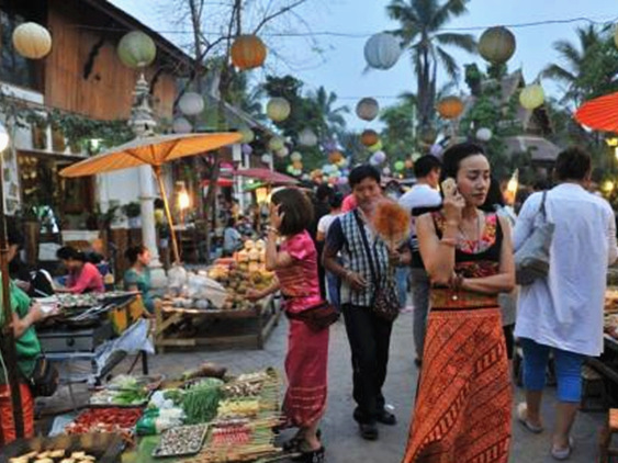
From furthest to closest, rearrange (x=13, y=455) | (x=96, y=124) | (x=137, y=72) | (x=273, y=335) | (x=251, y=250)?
(x=137, y=72) → (x=96, y=124) → (x=251, y=250) → (x=273, y=335) → (x=13, y=455)

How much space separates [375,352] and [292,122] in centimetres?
3200

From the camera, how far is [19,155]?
1019cm

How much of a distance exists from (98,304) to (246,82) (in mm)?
22838

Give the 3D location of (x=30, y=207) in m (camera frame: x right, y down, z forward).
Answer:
(-5.14, -0.44, 10.07)

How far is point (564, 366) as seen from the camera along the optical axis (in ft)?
11.6

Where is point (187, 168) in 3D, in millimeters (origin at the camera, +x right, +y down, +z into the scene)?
(-4244, -2206, 18819)

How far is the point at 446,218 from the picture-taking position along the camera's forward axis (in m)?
2.36

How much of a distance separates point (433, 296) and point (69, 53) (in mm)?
11814

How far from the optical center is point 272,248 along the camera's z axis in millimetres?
3679

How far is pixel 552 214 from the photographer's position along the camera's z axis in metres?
3.60

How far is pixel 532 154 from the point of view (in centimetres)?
2592

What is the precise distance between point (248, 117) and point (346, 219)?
2478cm

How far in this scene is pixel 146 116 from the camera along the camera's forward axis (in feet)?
32.0

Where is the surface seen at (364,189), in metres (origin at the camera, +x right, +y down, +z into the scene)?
(0.44, -0.33, 4.19)

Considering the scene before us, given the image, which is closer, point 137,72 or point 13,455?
point 13,455

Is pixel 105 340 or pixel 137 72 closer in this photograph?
pixel 105 340

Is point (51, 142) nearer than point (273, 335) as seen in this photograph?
No

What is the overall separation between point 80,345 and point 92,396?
1.50 ft

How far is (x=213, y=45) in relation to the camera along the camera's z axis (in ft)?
42.3

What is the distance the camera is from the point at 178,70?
1662 cm

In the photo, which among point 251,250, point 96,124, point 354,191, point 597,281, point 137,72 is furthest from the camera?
point 137,72

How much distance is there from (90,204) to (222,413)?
419 inches
